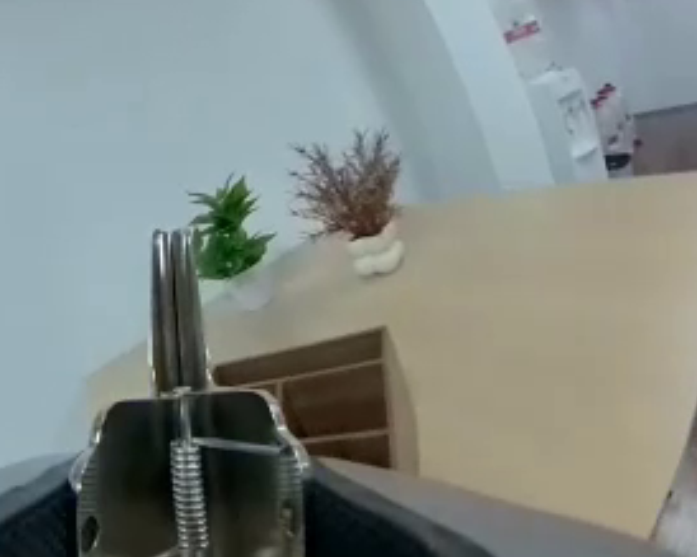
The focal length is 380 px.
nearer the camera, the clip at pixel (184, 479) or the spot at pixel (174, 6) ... The clip at pixel (184, 479)
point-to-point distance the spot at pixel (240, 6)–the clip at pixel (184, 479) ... 1306 mm
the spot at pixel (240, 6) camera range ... 1006 mm
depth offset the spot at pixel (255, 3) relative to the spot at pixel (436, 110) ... -366 mm
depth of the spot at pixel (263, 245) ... 787 mm
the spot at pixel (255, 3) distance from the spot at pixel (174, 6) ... 278 mm
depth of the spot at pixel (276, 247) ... 1102 mm
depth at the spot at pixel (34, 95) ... 653 mm
